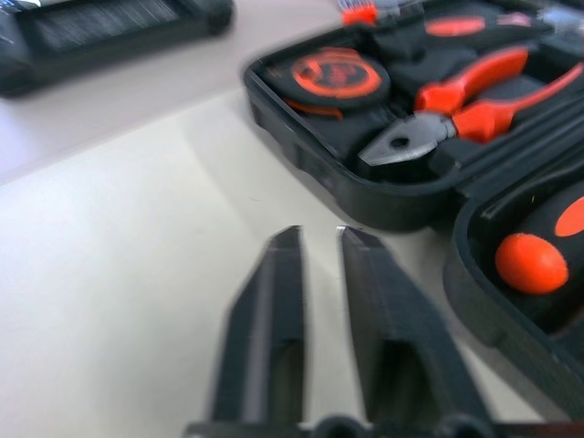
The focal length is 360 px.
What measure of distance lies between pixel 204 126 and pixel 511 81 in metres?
0.170

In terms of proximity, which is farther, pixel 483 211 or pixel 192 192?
pixel 192 192

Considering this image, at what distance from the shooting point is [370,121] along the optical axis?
17.4cm

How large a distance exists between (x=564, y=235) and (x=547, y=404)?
5.4 centimetres

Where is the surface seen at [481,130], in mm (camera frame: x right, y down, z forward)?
(83, -39, 157)

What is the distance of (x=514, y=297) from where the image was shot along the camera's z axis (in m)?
0.120

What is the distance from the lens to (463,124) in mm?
160

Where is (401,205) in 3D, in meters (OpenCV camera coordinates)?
(0.042, -0.005, 0.139)

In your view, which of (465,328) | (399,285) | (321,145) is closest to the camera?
(399,285)

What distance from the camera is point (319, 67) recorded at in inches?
7.91

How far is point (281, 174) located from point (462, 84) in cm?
10.3

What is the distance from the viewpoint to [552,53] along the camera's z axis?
19.8 centimetres

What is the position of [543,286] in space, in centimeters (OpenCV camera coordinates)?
(8.1, 2.2, 11.4)

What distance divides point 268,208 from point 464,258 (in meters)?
0.082

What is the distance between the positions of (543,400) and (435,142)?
10.0 centimetres

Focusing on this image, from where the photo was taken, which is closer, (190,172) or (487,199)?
(487,199)

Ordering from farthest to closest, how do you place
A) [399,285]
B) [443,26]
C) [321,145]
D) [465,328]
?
1. [443,26]
2. [321,145]
3. [465,328]
4. [399,285]

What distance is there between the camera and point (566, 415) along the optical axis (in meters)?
0.107

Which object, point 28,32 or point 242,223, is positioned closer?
point 242,223

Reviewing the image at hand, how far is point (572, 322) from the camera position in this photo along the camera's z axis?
113 mm

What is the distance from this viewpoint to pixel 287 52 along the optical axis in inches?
8.14

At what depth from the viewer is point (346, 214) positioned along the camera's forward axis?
0.156 meters
